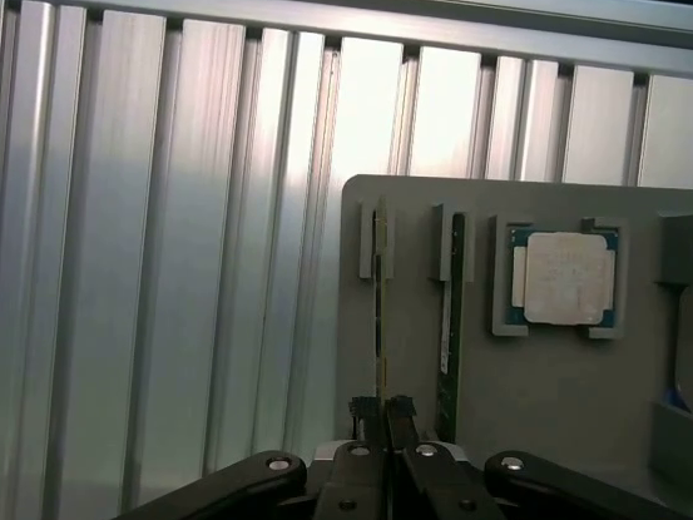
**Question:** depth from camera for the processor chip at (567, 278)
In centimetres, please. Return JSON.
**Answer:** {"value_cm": 23.0}

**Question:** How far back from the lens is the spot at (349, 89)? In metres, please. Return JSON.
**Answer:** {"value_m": 0.250}

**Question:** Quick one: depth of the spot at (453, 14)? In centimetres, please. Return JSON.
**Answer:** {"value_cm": 25.0}

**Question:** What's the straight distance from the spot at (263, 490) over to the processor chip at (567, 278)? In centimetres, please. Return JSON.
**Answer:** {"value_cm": 18.6}

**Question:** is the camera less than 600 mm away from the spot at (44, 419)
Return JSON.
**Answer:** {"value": true}

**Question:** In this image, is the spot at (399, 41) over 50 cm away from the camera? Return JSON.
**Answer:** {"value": false}

